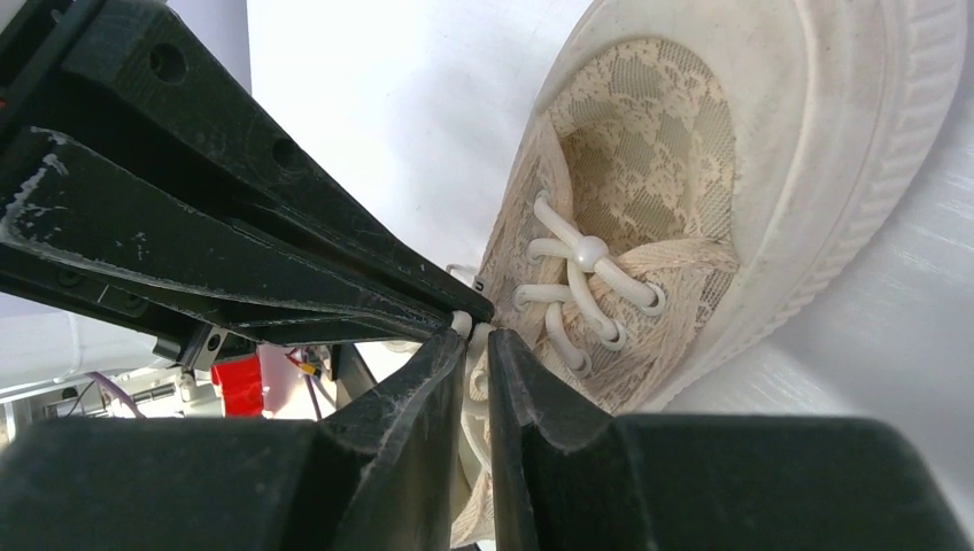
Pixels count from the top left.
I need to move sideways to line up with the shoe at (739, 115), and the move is 5 cm right.
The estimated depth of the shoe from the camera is 10 cm.
